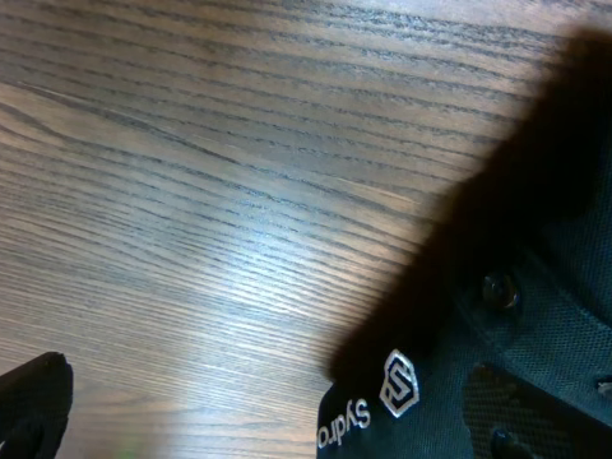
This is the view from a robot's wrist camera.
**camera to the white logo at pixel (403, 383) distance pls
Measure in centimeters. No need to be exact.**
~15 cm.

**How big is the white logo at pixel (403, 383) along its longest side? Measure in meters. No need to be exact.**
~0.02 m.

